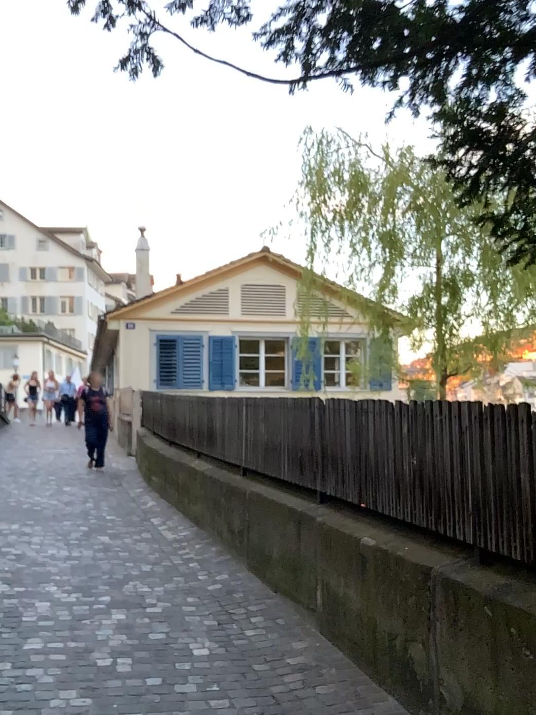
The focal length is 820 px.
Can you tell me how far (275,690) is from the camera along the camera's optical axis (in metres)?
3.70

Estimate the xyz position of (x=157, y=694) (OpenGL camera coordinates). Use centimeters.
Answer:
(-50, -152, -360)

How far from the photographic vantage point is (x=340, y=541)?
4.44m

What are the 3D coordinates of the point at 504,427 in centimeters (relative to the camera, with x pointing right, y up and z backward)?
(89, -27, -307)

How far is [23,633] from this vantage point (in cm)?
434

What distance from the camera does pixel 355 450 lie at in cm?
446

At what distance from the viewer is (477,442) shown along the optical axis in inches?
128

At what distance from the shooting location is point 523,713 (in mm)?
2693

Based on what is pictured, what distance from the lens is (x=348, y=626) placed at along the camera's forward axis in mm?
4223

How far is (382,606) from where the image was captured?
3827mm

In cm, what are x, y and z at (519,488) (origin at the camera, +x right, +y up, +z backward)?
(92, -48, -296)

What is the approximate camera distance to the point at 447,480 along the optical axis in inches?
137
